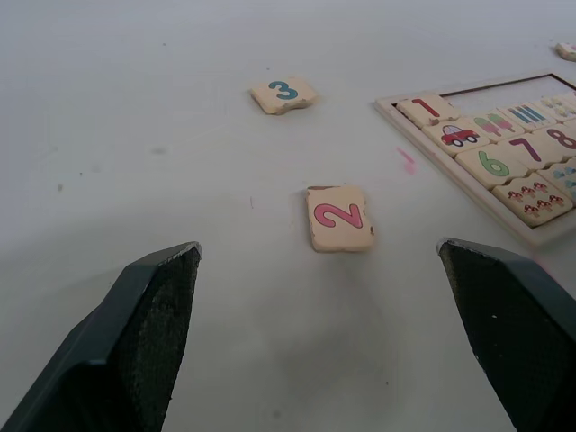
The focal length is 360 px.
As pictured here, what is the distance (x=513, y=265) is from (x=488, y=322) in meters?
0.015

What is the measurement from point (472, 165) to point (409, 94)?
74 mm

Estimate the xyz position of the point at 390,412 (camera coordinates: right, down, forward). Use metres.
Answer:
(0.032, 0.062, 0.111)

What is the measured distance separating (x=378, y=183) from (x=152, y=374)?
14.4cm

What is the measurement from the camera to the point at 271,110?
0.207 meters

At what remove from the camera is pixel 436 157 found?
0.200m

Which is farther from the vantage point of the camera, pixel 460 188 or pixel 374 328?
pixel 460 188

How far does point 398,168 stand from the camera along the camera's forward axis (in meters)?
0.192

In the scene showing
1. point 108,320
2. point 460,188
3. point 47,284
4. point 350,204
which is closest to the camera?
point 108,320

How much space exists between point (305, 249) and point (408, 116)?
0.126 m

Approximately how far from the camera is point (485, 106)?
0.812ft

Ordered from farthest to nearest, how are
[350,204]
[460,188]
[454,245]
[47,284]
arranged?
[460,188] > [350,204] > [47,284] > [454,245]

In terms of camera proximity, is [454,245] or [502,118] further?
[502,118]

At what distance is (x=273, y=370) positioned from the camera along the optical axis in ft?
0.377

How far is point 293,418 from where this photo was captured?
106mm

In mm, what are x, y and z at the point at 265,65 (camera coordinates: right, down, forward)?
(-16, -104, 244)

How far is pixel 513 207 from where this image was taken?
18.0 centimetres

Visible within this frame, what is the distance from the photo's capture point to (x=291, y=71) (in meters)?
0.243

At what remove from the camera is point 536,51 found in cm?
33.4

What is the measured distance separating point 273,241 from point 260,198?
0.025 m

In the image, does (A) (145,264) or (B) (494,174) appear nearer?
(A) (145,264)

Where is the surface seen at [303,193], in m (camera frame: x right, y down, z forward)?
(0.007, -0.010, 0.170)

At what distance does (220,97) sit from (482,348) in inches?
7.36
